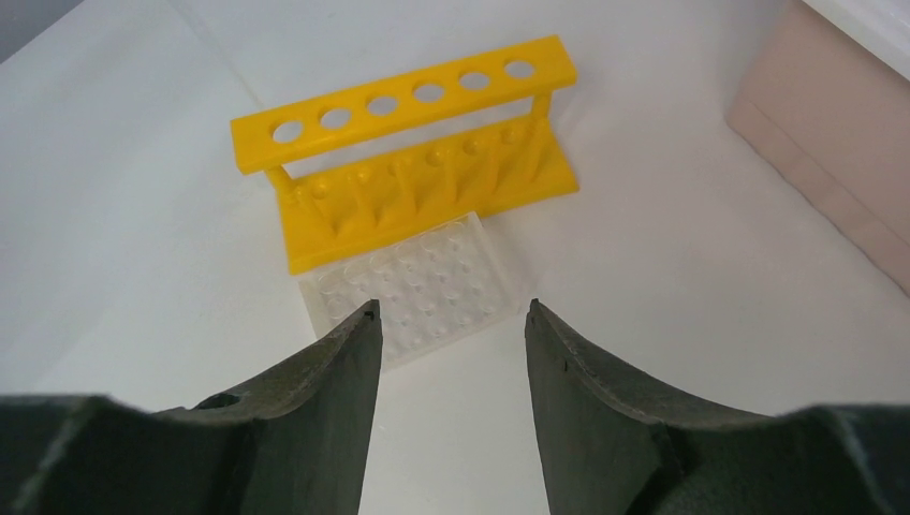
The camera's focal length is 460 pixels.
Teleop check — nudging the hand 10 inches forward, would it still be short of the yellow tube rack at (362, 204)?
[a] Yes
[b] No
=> b
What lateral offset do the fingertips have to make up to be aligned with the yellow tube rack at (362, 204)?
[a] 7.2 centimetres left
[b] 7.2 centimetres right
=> a
